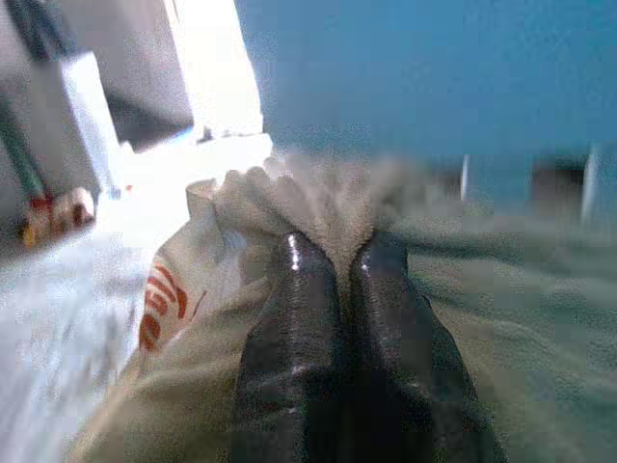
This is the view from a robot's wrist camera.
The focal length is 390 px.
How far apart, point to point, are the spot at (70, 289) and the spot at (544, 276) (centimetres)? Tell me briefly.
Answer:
approx 120.4 centimetres
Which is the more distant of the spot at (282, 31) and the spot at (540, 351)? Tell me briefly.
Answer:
The spot at (282, 31) is further.
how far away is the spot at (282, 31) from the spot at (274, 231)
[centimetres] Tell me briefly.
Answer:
That's roughly 20.5 centimetres.
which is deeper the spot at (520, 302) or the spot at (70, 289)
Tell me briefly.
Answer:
That's the spot at (70, 289).
